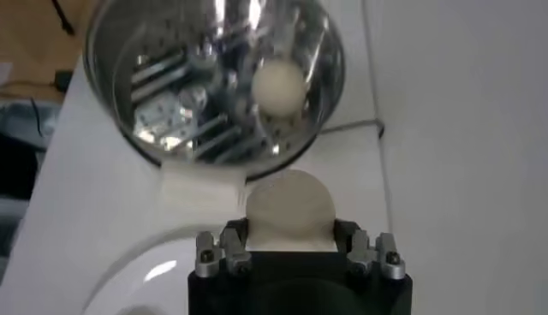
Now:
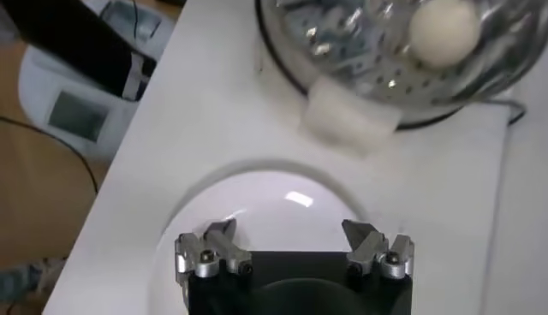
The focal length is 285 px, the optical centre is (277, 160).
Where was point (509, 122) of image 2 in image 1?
[379, 136]
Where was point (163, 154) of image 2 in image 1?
[62, 256]
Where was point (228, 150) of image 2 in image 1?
[131, 232]
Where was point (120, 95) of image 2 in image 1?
[30, 197]
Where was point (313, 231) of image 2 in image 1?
hidden
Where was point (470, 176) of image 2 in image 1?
[361, 190]
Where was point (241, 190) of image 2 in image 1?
[149, 269]
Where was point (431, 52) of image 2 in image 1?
[272, 107]
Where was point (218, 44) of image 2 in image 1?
[104, 135]
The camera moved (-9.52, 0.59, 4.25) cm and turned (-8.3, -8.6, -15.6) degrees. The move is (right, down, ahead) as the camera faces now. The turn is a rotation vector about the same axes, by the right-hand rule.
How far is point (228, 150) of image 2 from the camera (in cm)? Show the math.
Same point in image 1: (131, 232)
Lens distortion: small
With the camera's turn undone = (131, 232) rotated by (8.3, 8.6, 15.6) degrees = (176, 154)
Disparity in x = 176 - 228 = -52 px
Pixels from centre = 176 - 277 = -101 px
Depth = (focal length · move right - pixels from centre · move ahead) / disparity = (285 · (-9.52) - (-101) · 4.25) / (-52) = (-2713.2 - (-429.25)) / (-52) = -2283.95 / (-52) = 43.9 cm
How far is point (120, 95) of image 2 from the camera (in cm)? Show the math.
Same point in image 1: (30, 197)
Lens distortion: small
With the camera's turn undone = (30, 197) rotated by (8.3, 8.6, 15.6) degrees = (99, 99)
Disparity in x = 99 - 120 = -21 px
Pixels from centre = 99 - 277 = -178 px
Depth = (focal length · move right - pixels from centre · move ahead) / disparity = (285 · (-9.52) - (-178) · 4.25) / (-21) = (-2713.2 - (-756.5)) / (-21) = -1956.7 / (-21) = 93.2 cm
